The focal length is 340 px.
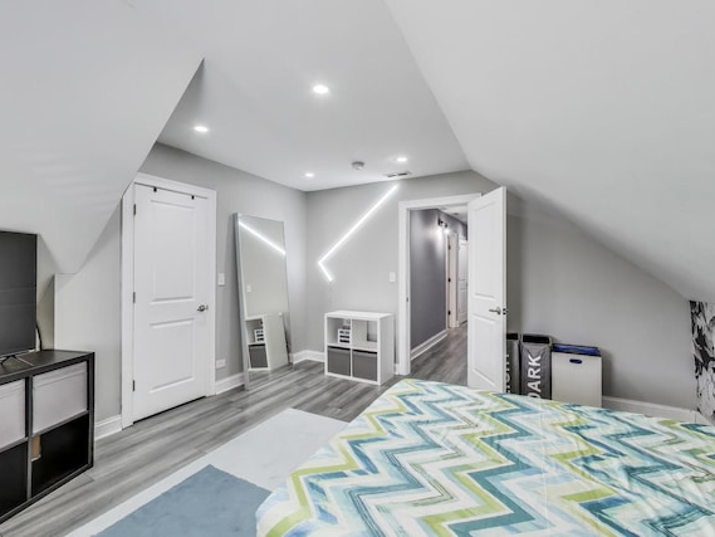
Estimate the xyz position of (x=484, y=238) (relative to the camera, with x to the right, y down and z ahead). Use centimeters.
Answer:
(123, -29, 331)

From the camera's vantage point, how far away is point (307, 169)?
3784mm

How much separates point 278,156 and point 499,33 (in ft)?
8.44

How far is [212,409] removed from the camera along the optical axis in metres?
3.10

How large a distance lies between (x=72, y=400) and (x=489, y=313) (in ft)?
10.7

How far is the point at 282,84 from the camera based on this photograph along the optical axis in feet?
6.86

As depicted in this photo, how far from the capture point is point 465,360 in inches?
193

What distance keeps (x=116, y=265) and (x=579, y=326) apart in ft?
14.0

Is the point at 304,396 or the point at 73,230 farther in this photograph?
the point at 304,396

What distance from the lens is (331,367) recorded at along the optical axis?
4183 millimetres

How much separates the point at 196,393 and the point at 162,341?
0.66 metres

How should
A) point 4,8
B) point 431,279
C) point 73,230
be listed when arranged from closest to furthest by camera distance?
point 4,8 → point 73,230 → point 431,279

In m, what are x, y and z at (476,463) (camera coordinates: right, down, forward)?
(0.45, 0.74, 1.28)

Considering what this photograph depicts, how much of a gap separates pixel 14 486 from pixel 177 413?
1.24 metres

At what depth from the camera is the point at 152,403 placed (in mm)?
2953

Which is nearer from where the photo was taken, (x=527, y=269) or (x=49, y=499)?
(x=49, y=499)

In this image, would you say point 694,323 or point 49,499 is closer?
point 49,499

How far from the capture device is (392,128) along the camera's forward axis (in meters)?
2.76

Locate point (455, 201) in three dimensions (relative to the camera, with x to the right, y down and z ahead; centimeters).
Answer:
(113, -77, 392)

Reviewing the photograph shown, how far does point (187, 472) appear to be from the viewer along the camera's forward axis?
2.12 m

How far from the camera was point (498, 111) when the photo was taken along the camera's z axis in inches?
70.4

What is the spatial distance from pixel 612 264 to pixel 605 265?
6 cm

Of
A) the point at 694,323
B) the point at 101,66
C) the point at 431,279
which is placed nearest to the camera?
the point at 101,66
